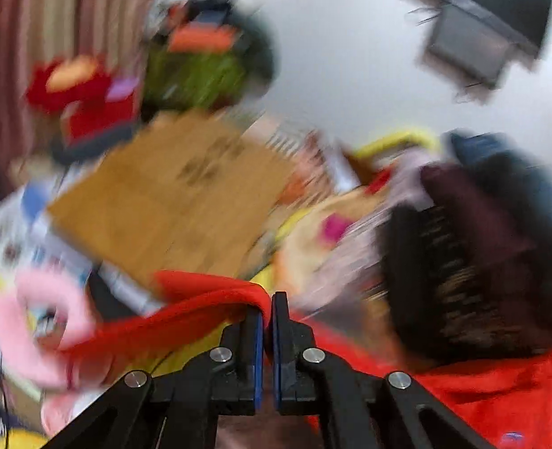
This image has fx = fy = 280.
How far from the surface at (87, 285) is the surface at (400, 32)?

1.463 m

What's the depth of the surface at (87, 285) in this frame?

0.318 m

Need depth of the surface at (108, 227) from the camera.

0.364 m

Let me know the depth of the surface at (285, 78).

1.352 m

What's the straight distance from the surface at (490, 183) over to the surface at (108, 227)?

0.514 m

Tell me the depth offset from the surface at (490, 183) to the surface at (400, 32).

0.727 m

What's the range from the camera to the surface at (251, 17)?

1.017 m

